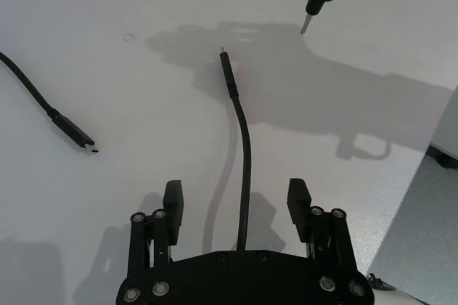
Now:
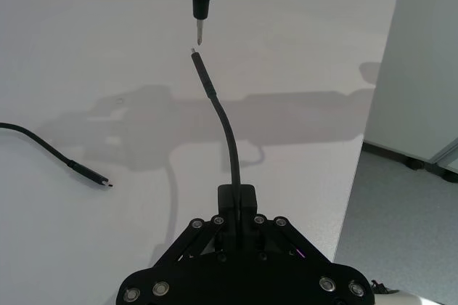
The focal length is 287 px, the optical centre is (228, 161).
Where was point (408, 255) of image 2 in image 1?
[413, 254]
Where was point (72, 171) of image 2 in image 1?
[52, 123]
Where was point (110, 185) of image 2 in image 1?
[95, 151]
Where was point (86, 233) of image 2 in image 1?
[56, 204]
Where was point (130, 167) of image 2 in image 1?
[123, 130]
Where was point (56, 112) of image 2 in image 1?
[48, 41]
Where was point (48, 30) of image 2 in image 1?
out of view
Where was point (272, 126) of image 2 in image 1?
[310, 109]
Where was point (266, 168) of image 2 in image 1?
[290, 163]
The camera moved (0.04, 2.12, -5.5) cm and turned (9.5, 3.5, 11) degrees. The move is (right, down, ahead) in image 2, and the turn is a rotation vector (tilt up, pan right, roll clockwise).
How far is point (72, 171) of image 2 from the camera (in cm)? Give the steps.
Same point in image 1: (52, 123)
Lens distortion: small
With the camera's turn undone = (52, 123) rotated by (-9.5, -3.5, -11) degrees = (27, 207)
Parallax in x = 27 - 72 = -45 px
Pixels from centre = 27 - 228 = -201 px
Depth = (focal length * move right - pixels from centre * move ahead) / parallax = (287 * 0.04 - (-201) * (-5.5)) / (-45) = (11.48 - 1105.5) / (-45) = -1094.02 / (-45) = 24.3 cm
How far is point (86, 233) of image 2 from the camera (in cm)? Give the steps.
Same point in image 1: (56, 204)
Lens distortion: small
With the camera's turn undone = (56, 204) rotated by (-9.5, -3.5, -11) degrees = (39, 294)
Parallax in y = 294 - 233 = 61 px
Pixels from centre = 294 - 161 = 133 px
Depth = (focal length * move down - pixels from centre * move ahead) / parallax = (287 * 2.12 - 133 * (-5.5)) / 61 = (608.44 - (-731.5)) / 61 = 1339.94 / 61 = 22.0 cm
